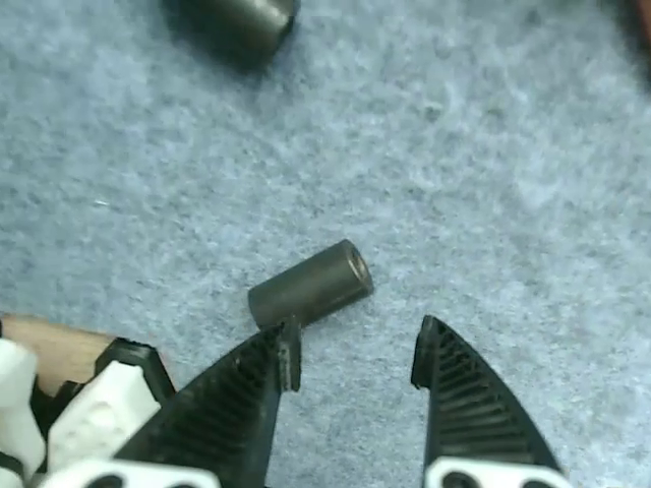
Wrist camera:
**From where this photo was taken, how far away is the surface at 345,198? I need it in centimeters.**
13.4cm

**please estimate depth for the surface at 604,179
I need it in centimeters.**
13.1cm

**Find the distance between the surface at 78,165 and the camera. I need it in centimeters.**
13.1cm

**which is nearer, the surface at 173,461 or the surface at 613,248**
The surface at 173,461

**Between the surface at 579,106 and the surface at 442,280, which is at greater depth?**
The surface at 442,280

